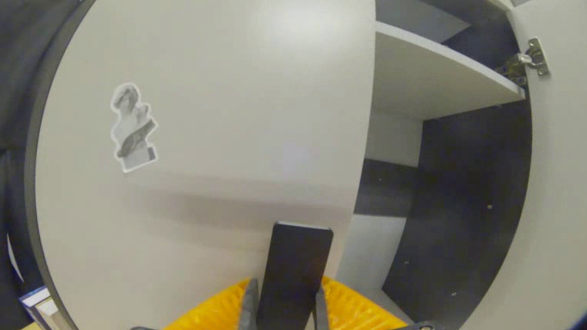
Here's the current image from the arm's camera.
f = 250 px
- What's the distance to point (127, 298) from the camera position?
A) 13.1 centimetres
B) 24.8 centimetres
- A
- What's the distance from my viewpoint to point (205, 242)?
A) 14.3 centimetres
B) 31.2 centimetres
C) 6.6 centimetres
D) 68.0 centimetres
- A
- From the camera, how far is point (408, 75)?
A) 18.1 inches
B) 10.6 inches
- B
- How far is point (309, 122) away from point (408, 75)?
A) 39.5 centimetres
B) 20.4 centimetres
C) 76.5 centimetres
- B
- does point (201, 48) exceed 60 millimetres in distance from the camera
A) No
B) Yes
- B
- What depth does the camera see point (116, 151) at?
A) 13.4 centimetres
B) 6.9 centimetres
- A
